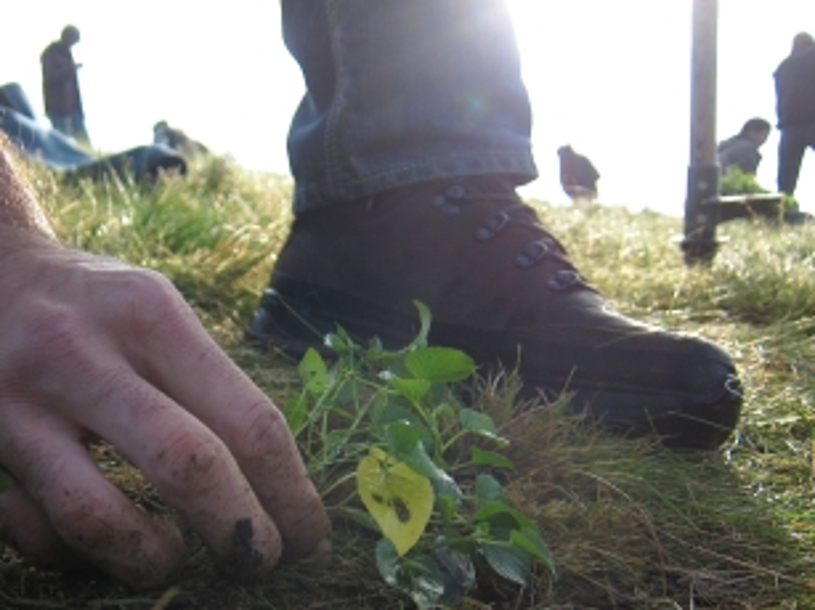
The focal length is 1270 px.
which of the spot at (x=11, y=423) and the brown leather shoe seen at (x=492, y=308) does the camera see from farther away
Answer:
the brown leather shoe seen at (x=492, y=308)
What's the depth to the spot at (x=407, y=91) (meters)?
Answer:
0.757 meters
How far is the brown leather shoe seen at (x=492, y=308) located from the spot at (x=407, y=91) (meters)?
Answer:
0.140 meters
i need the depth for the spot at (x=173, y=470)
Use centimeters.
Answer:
46.2 centimeters
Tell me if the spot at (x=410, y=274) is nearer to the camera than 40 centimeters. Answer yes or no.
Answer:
no
